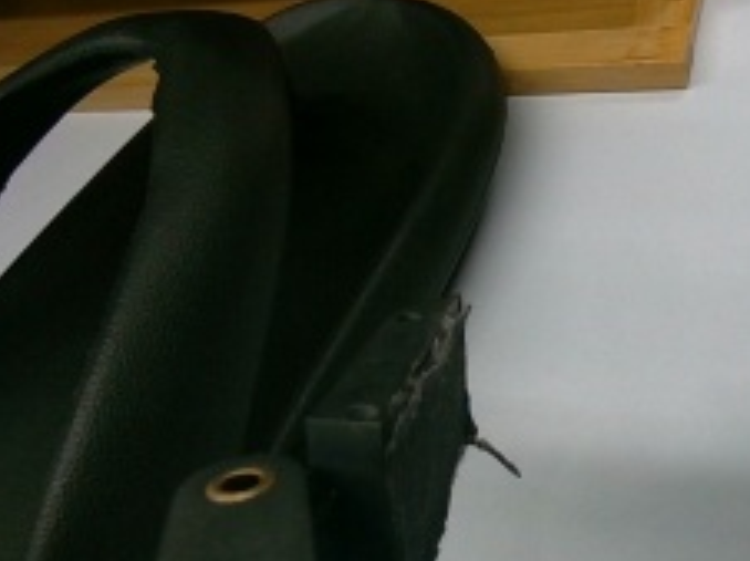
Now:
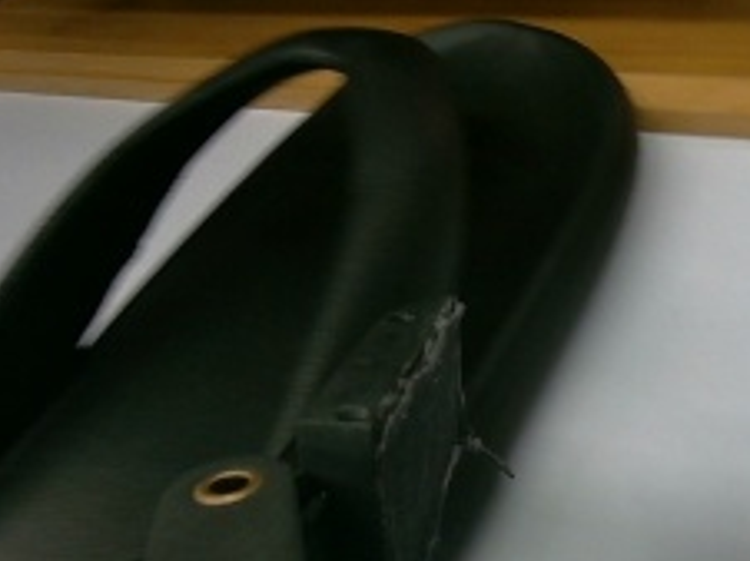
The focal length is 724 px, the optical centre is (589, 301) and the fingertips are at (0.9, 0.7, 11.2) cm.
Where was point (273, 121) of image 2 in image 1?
[121, 125]
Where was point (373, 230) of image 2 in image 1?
[173, 226]
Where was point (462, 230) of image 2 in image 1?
[289, 216]
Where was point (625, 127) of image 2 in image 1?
[493, 92]
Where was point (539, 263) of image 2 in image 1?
[393, 243]
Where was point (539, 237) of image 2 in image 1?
[395, 215]
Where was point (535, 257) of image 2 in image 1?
[391, 236]
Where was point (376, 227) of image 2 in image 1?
[178, 223]
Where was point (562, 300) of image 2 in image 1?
[422, 278]
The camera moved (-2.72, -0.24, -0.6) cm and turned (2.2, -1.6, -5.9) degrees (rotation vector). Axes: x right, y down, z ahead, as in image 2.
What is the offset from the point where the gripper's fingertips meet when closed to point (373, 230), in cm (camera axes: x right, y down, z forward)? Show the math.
Same point in image 1: (173, 226)
Lens distortion: small
Without the rotation = (173, 226) rotated by (-2.2, 1.6, 5.9) degrees = (209, 214)
Parallax in x = 209 − 373 = -164 px
Pixels from centre = 209 − 589 = -380 px
Depth = (focal length × move right − pixels from centre × move ahead) / parallax = (724 × (-2.72) − (-380) × (-0.6)) / (-164) = (-1969.28 − 228) / (-164) = -2197.28 / (-164) = 13.4 cm
Right of the camera = (x − centre x) × depth / focal length = (373 − 589) × 13.4 / 724 = -4.0 cm
Down from the camera = (y − centre y) × depth / focal length = (230 − 301) × 13.4 / 724 = -1.3 cm
From the fingertips = (right, down, depth) − fingertips = (-4.0, -1.3, 13.4) − (0.9, 0.7, 11.2) = (-4.9, -2.0, 2.2) cm
Between the fingers? no
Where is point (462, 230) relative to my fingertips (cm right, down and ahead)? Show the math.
Same point in image 1: (289, 216)
Lens distortion: small
Without the rotation = (289, 216) rotated by (-2.2, 1.6, 5.9) degrees = (322, 216)
Parallax in x = 322 − 462 = -140 px
Pixels from centre = 322 − 589 = -267 px
Depth = (focal length × move right − pixels from centre × move ahead) / parallax = (724 × (-2.72) − (-267) × (-0.6)) / (-140) = (-1969.28 − 160.2) / (-140) = -2129.48 / (-140) = 15.2 cm
Right of the camera = (x − centre x) × depth / focal length = (462 − 589) × 15.2 / 724 = -2.7 cm
Down from the camera = (y − centre y) × depth / focal length = (230 − 301) × 15.2 / 724 = -1.5 cm
From the fingertips = (right, down, depth) − fingertips = (-2.7, -1.5, 15.2) − (0.9, 0.7, 11.2) = (-3.6, -2.2, 4.0) cm
Between the fingers? no
